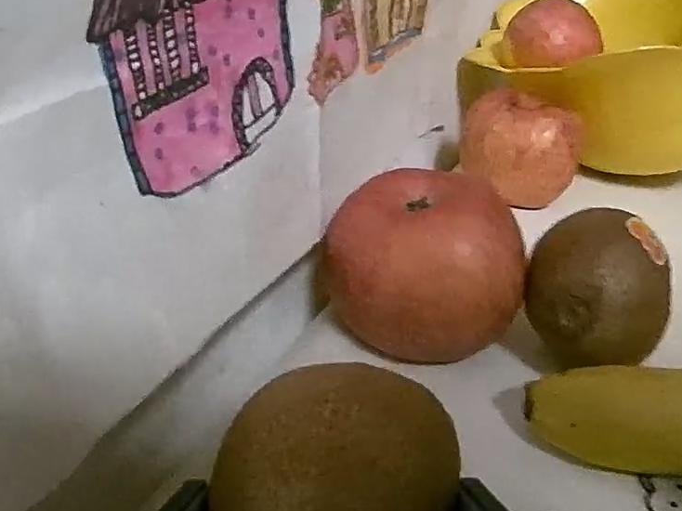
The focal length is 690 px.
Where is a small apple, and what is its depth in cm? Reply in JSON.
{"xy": [520, 145], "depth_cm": 31.7}
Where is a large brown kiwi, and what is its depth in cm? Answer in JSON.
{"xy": [334, 484], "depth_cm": 13.2}
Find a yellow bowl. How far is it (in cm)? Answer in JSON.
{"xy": [678, 103], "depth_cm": 31.3}
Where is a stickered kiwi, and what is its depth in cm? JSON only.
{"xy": [599, 289], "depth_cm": 20.2}
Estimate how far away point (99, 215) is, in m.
0.137
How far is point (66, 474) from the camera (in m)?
0.131
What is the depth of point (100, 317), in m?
0.140
